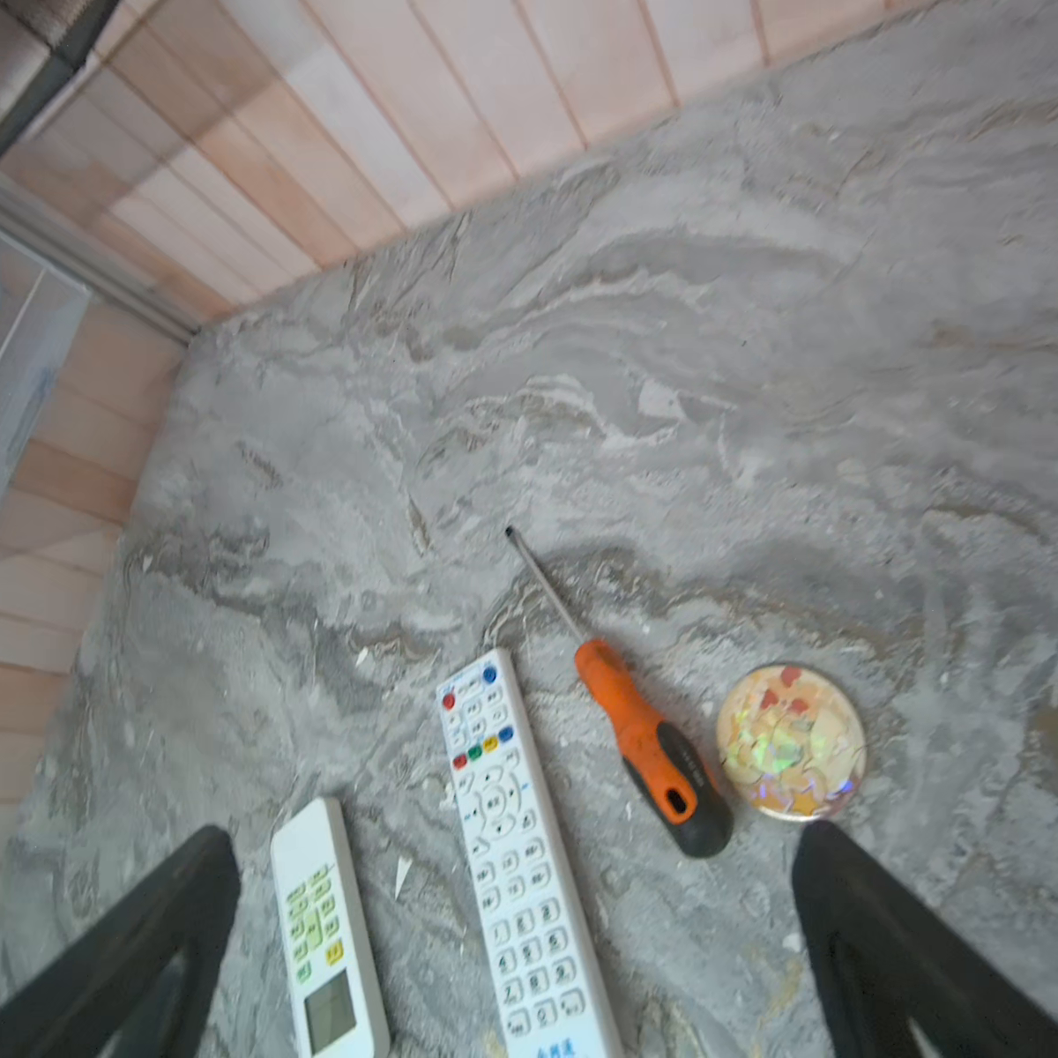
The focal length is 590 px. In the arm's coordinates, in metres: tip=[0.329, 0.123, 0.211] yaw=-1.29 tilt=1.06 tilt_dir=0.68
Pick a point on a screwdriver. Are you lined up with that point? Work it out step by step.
Screwdriver: at (660, 758)
Where the gripper would land if lowered vertically: (780, 841)
Offset right in the picture ≈ -0.035 m
Offset up in the picture ≈ 0.029 m
Picture right, in the arm's axes = (cos(yaw), sin(yaw)) = (cos(-1.29), sin(-1.29)) = (0.277, -0.961)
Picture up, in the arm's axes = (-sin(yaw), cos(yaw)) = (0.961, 0.277)
Move = offset right × picture right + offset up × picture up = -0.035 × (0.277, -0.961) + 0.029 × (0.961, 0.277) = (0.018, 0.042) m
New position = tip + move = (0.329, 0.123) + (0.018, 0.042) = (0.347, 0.165) m
Length of the move = √(0.018² + 0.042²) = 0.046 m
Lined up (within 0.02 m)? 0.046 ≥ 0.02, so no
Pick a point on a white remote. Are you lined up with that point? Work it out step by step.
White remote: at (555, 1008)
Where the gripper would land if lowered vertically: (780, 841)
Offset right in the picture ≈ -0.096 m
Offset up in the picture ≈ -0.058 m
Picture right, in the arm's axes = (cos(yaw), sin(yaw)) = (cos(-1.29), sin(-1.29)) = (0.277, -0.961)
Picture up, in the arm's axes = (-sin(yaw), cos(yaw)) = (0.961, 0.277)
Move = offset right × picture right + offset up × picture up = -0.096 × (0.277, -0.961) + (-0.058) × (0.961, 0.277) = (-0.082, 0.076) m
New position = tip + move = (0.329, 0.123) + (-0.082, 0.076) = (0.247, 0.199) m
Length of the move = √((-0.082)² + 0.076²) = 0.112 m
Lined up (within 0.02 m)? 0.112 ≥ 0.02, so no
